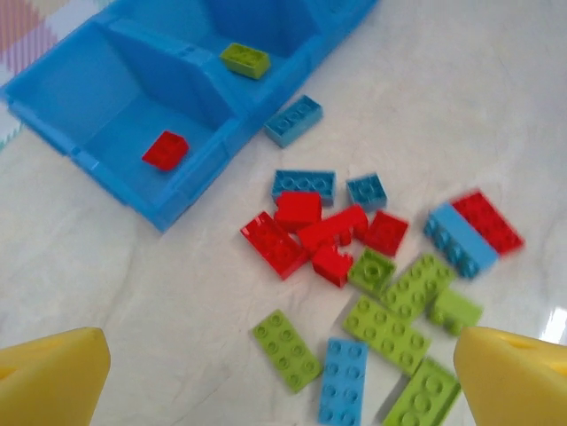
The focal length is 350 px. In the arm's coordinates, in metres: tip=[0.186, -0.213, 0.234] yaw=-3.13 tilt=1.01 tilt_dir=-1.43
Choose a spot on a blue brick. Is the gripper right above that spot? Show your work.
Blue brick: pixel (345, 361)
Spot straight below the gripper: (331, 395)
Offset right in the picture ≈ 0.013 m
Offset up in the picture ≈ 0.024 m
Picture right, in the arm's axes = (cos(yaw), sin(yaw)) = (cos(-3.13), sin(-3.13)) = (-1.000, -0.012)
Picture up, in the arm's axes = (-sin(yaw), cos(yaw)) = (0.012, -1.000)
Move = offset right · picture right + offset up · picture up = 0.013 · (-1.000, -0.012) + 0.024 · (0.012, -1.000) = (-0.013, -0.024) m
New position = tip + move = (0.186, -0.213) + (-0.013, -0.024) = (0.173, -0.237) m
Distance to move = √((-0.013)² + (-0.024)²) = 0.027 m
Lined up (within 0.02 m)? 0.027 ≥ 0.02, so no
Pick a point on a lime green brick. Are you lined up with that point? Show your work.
Lime green brick: pixel (246, 61)
Spot straight below the gripper: (331, 395)
Offset right in the picture ≈ -0.079 m
Offset up in the picture ≈ 0.400 m
Picture right, in the arm's axes = (cos(yaw), sin(yaw)) = (cos(-3.13), sin(-3.13)) = (-1.000, -0.012)
Picture up, in the arm's axes = (-sin(yaw), cos(yaw)) = (0.012, -1.000)
Move = offset right · picture right + offset up · picture up = -0.079 · (-1.000, -0.012) + 0.400 · (0.012, -1.000) = (0.084, -0.399) m
New position = tip + move = (0.186, -0.213) + (0.084, -0.399) = (0.270, -0.612) m
Distance to move = √(0.084² + (-0.399)²) = 0.408 m
Lined up (within 0.02 m)? 0.408 ≥ 0.02, so no
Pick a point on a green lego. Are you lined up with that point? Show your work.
Green lego: pixel (423, 404)
Spot straight below the gripper: (331, 395)
Offset right in the picture ≈ 0.068 m
Offset up in the picture ≈ -0.007 m
Picture right, in the arm's axes = (cos(yaw), sin(yaw)) = (cos(-3.13), sin(-3.13)) = (-1.000, -0.012)
Picture up, in the arm's axes = (-sin(yaw), cos(yaw)) = (0.012, -1.000)
Move = offset right · picture right + offset up · picture up = 0.068 · (-1.000, -0.012) + (-0.007) · (0.012, -1.000) = (-0.068, 0.006) m
New position = tip + move = (0.186, -0.213) + (-0.068, 0.006) = (0.118, -0.207) m
Distance to move = √((-0.068)² + 0.006²) = 0.068 m
Lined up (within 0.02 m)? 0.068 ≥ 0.02, so no
